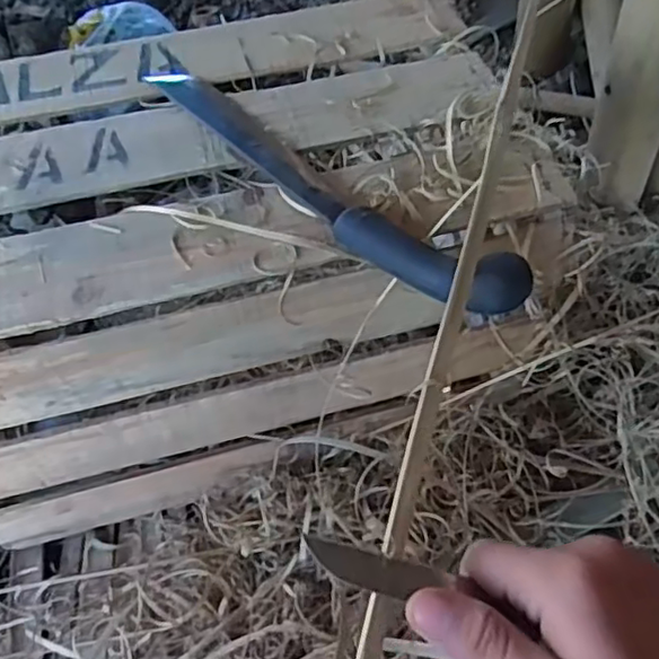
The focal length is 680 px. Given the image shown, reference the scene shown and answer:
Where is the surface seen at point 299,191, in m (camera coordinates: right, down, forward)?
(-0.023, -0.107, 0.522)

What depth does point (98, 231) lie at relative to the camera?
525 millimetres

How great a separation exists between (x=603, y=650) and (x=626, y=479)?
0.47 m

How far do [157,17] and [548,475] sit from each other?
3.193 ft

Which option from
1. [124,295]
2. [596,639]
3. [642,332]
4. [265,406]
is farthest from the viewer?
[642,332]

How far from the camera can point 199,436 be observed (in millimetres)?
636

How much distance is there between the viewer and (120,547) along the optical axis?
0.77 metres

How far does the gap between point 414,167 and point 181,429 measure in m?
0.31

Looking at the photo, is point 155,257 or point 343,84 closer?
point 155,257

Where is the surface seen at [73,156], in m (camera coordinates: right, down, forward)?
(-0.216, -0.147, 0.573)

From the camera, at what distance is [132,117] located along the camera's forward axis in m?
0.60

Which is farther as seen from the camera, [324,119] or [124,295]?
[324,119]

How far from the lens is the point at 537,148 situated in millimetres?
554

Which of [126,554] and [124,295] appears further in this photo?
[126,554]

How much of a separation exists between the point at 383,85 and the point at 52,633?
63.4cm

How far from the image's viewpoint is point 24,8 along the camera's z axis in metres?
1.37

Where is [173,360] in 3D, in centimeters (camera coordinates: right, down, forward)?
(-12.5, 2.5, 54.0)

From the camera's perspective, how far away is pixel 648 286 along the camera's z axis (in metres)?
0.76

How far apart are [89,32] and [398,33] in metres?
0.70

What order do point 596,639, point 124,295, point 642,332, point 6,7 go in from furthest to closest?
point 6,7
point 642,332
point 124,295
point 596,639

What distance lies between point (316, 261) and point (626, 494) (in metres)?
0.38

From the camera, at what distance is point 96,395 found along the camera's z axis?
1.817 ft

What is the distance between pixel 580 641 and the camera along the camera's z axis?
0.21 metres
